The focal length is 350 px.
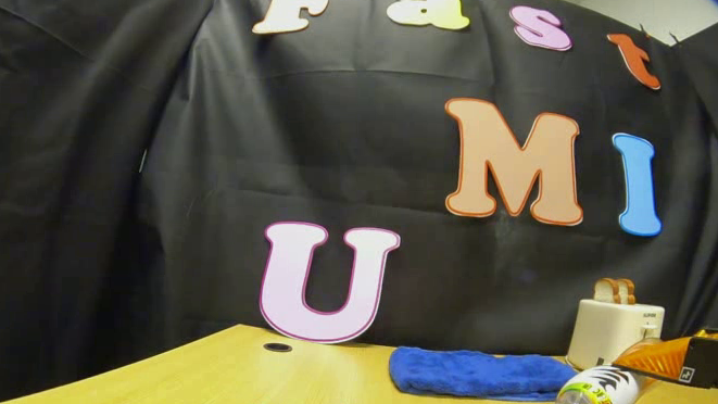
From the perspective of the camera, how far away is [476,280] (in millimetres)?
775

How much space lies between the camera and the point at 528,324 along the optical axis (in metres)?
0.738

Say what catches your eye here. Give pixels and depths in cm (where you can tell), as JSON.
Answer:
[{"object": "blue towel", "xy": [479, 373], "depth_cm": 47.1}, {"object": "labelled water bottle", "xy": [593, 398]}, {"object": "white toaster", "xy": [612, 330]}]

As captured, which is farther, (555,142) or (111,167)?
(555,142)

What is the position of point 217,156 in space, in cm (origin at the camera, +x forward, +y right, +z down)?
(88.9, -37.8, -15.1)

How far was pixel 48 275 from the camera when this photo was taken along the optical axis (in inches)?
17.59

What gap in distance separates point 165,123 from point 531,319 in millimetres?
1127

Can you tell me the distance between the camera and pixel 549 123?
2.621 ft

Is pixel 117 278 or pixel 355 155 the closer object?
pixel 117 278

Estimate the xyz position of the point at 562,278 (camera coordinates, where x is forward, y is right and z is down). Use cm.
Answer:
(75.0, 51.9, 19.0)

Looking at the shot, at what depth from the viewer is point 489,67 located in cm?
86.9

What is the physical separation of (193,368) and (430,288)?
561 mm

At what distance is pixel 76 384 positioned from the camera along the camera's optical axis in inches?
9.41

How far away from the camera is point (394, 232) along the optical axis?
825 mm

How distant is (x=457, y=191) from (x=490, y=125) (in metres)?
0.215

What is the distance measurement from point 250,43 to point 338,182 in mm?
634

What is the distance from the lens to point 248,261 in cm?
82.9

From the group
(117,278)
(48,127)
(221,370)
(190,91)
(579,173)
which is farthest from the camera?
(190,91)
